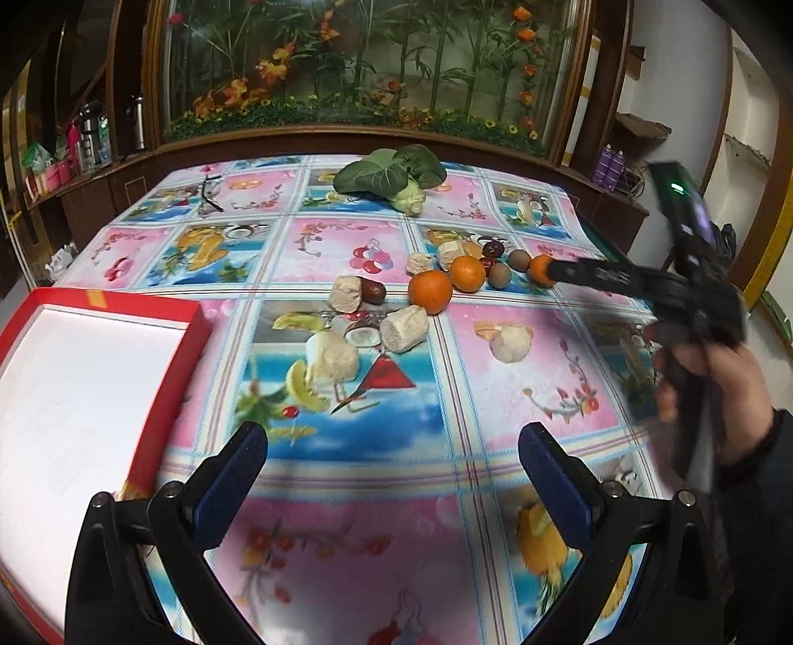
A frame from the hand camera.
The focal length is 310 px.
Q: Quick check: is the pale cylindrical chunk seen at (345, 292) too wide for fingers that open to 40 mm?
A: No
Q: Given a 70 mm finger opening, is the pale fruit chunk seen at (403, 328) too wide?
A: No
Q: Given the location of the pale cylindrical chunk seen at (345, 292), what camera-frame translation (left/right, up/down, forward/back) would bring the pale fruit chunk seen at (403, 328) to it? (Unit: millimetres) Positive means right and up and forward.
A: [-38, 24, 21]
